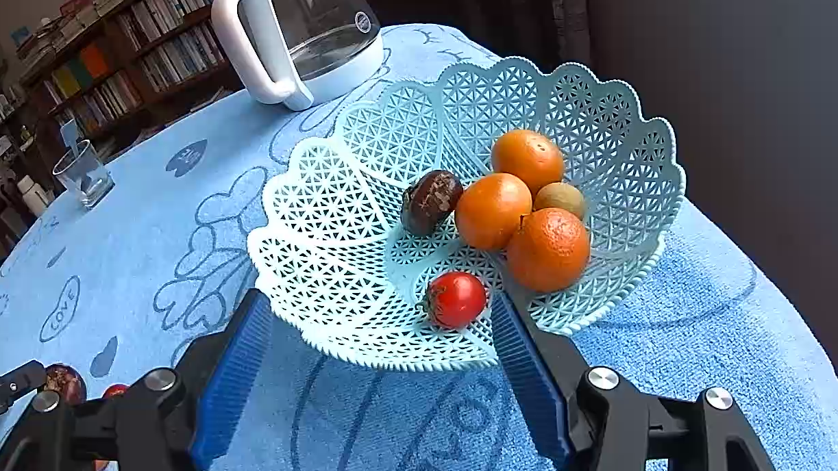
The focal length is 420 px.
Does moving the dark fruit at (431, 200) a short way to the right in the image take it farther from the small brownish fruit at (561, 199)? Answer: No.
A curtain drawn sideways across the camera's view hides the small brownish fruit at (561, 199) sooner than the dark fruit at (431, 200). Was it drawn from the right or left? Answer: Right.
